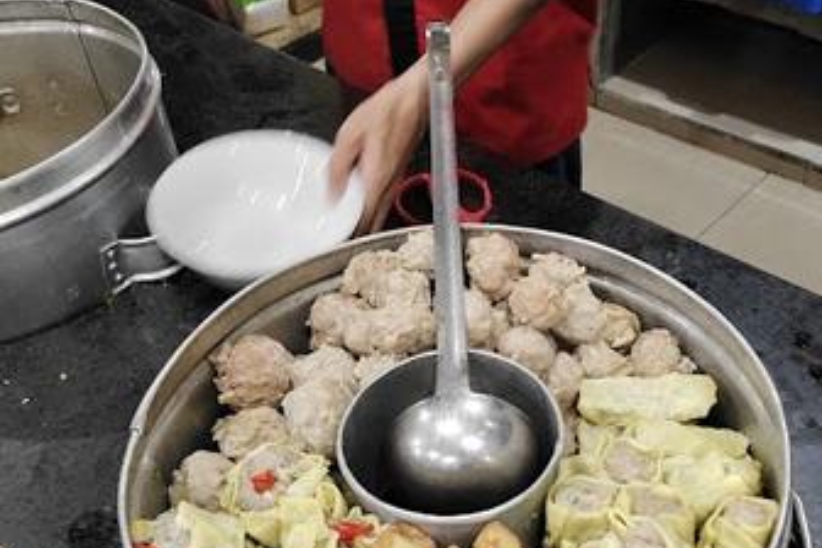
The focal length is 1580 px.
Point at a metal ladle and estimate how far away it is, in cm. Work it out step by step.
Pixel: (453, 419)
Opposite edges: (434, 23), (463, 507)
Apparent size = √((463 − 434)² + (507 − 23)²) = 485 px
Real size ≈ 31.5 cm
Depth = focal length × real size / apparent size = 1580 × 31.5 / 485 = 102.6 cm
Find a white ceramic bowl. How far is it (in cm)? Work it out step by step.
Pixel: (250, 206)
Opposite edges: (148, 221), (360, 189)
Apparent size = √((360 − 148)² + (221 − 189)²) = 214 px
Real size ≈ 17.5 cm
Depth = focal length × real size / apparent size = 1580 × 17.5 / 214 = 129.2 cm
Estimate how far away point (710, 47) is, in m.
2.89
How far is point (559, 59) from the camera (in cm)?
150.3
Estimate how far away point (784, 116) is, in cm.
264.9
